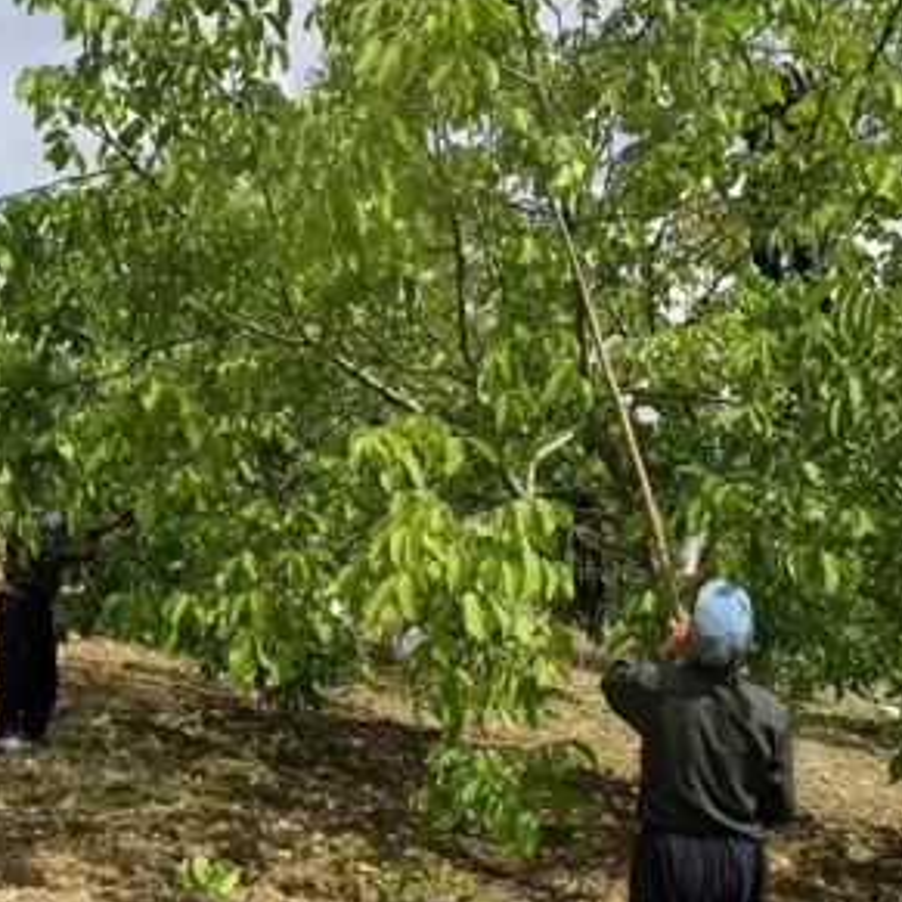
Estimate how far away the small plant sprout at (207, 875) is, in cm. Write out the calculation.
Edge pixels: (176, 863), (238, 889)
Real size ~ 26.5 cm
Apparent size = sqrt((238 - 176)**2 + (889 - 863)**2) = 67 px
Focal length ~ 1550 px
Distance from the camera = focal length * real size / apparent size = 1550 * 26.5 / 67 = 613.1 cm
